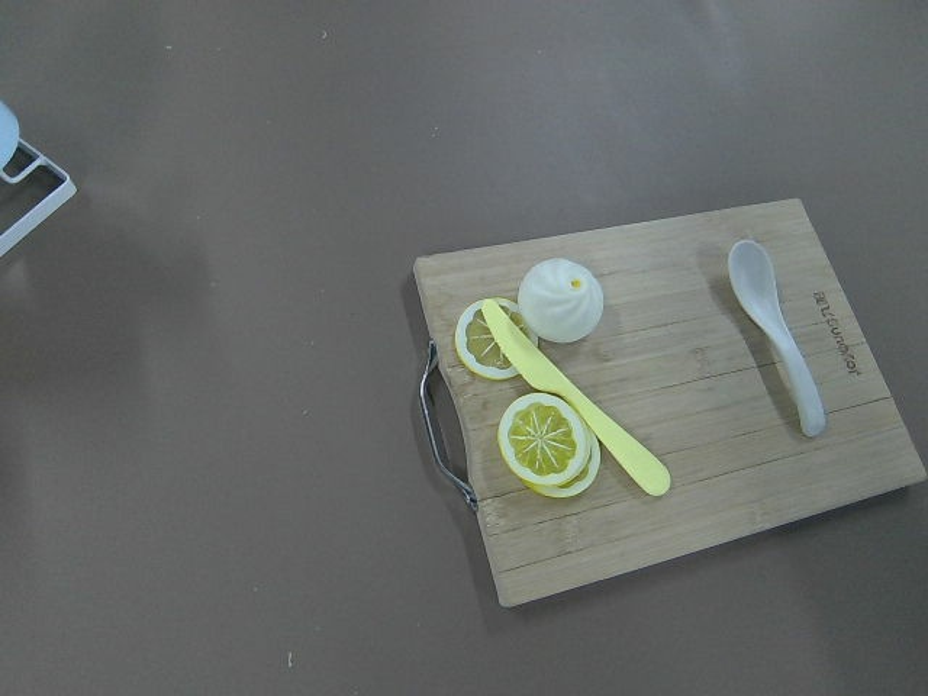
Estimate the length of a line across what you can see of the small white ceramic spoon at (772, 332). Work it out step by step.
Actual size ≈ 15.1 cm
Edge pixels: (739, 241), (809, 435)
Apparent size = √((809 - 739)² + (435 - 241)²) = 206 px
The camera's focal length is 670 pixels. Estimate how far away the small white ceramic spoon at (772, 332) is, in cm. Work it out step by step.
Depth = focal length × actual size / apparent size = 670 × 15.1 / 206 = 49.1 cm
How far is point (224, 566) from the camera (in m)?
0.40
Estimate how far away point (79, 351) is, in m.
0.43
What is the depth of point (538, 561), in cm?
42.1
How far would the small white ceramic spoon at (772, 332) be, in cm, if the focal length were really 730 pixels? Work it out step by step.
Depth = focal length × actual size / apparent size = 730 × 15.1 / 206 = 53.5 cm
